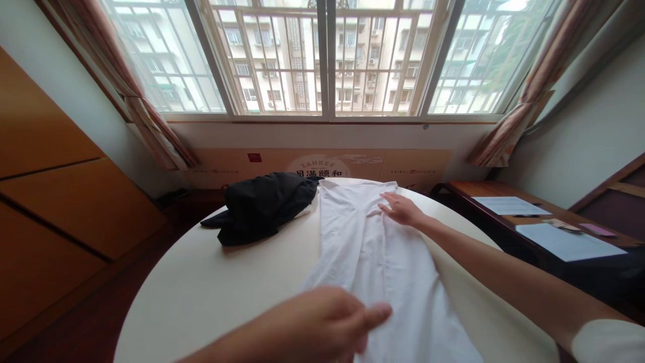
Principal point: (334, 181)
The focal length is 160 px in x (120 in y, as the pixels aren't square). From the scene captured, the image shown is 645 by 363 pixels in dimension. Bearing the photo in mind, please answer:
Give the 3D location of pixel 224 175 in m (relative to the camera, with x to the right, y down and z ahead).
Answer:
(-1.041, -0.080, 1.528)

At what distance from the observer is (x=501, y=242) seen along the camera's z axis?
97.3cm

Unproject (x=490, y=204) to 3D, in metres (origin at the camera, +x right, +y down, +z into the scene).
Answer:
(0.985, 0.189, 1.011)

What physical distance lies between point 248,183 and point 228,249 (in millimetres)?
213

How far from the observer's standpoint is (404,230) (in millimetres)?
426

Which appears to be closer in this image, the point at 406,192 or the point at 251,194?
the point at 251,194

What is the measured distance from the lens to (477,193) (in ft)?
3.83

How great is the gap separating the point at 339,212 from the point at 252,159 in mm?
1245

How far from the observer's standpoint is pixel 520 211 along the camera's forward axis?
0.94m

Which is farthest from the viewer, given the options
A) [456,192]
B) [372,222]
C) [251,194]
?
[456,192]

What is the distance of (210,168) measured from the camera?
4.774 feet

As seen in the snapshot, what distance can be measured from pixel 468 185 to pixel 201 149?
2258 millimetres

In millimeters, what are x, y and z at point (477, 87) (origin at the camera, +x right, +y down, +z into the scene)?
(1359, -1186, 1523)

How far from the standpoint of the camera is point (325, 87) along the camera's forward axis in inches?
44.26

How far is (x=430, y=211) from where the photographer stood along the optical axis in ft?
1.79

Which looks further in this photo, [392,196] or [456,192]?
[456,192]

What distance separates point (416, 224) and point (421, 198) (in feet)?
0.98

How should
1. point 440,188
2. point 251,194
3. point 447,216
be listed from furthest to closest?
point 440,188 → point 447,216 → point 251,194

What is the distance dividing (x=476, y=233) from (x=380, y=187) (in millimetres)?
337

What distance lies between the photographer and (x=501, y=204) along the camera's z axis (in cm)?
101.3

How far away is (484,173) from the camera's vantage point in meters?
1.43

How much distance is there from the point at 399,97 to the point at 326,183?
5.258 ft

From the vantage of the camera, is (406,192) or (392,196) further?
(406,192)
